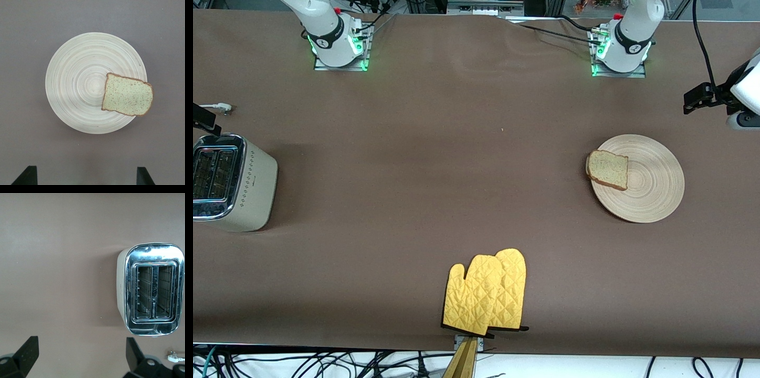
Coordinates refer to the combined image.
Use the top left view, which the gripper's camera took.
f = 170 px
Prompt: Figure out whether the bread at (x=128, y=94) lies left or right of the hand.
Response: Looks like right.

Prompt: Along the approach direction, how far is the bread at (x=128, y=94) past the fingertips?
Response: 33.0 cm ahead.

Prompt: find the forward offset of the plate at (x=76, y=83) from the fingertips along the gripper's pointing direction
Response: Approximately 36.4 cm.

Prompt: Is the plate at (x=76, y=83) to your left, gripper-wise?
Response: Yes.

